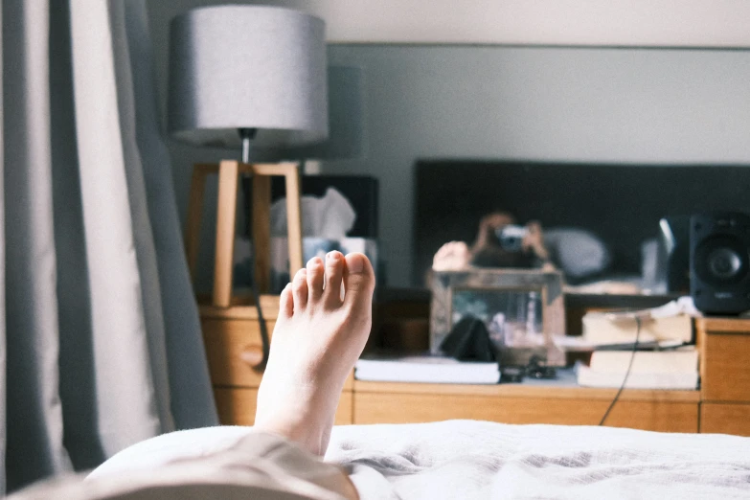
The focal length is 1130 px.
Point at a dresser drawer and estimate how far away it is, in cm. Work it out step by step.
Pixel: (524, 411)
Edges: (354, 405), (696, 417)
Span in the image = √((696 - 354)² + (417 - 405)²) = 342 px
Actual span ≈ 58.5 cm
Distance from the camera = focal length × actual span / span in the image = 1130 × 58.5 / 342 = 193.3 cm
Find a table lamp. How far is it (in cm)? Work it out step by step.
Pixel: (245, 111)
Edges: (225, 306), (251, 8)
Span in the image = √((251 - 225)² + (306 - 8)²) = 299 px
Actual span ≈ 51.4 cm
Distance from the camera = focal length × actual span / span in the image = 1130 × 51.4 / 299 = 194.3 cm
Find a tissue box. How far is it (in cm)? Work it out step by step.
Pixel: (313, 251)
Edges: (271, 262), (375, 241)
Span in the image = √((375 - 271)² + (262 - 241)²) = 106 px
Actual span ≈ 19.6 cm
Distance from the camera = focal length × actual span / span in the image = 1130 × 19.6 / 106 = 208.9 cm
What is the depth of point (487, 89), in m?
2.180
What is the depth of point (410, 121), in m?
2.190
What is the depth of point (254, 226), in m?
2.106
